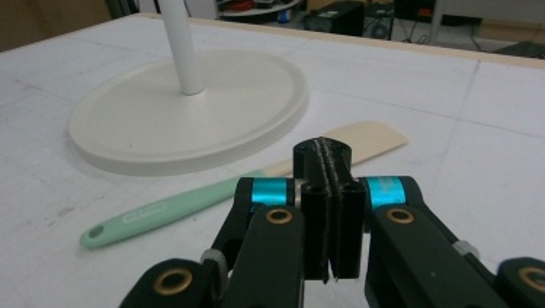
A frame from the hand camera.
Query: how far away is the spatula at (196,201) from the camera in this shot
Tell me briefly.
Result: The depth is 18.8 cm.
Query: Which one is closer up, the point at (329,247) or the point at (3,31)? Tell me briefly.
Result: The point at (329,247) sits closer.
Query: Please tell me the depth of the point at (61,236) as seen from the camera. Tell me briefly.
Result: 18.4 cm or so.
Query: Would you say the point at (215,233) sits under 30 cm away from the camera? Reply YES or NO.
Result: YES.
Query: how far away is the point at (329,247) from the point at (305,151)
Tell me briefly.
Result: Looks like 3.0 cm.
